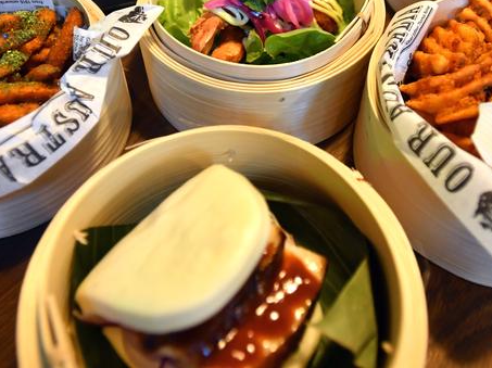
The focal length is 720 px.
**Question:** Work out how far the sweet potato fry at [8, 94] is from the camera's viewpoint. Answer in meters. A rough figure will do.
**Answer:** 0.41 m.

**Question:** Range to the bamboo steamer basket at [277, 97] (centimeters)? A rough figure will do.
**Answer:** 43 cm.

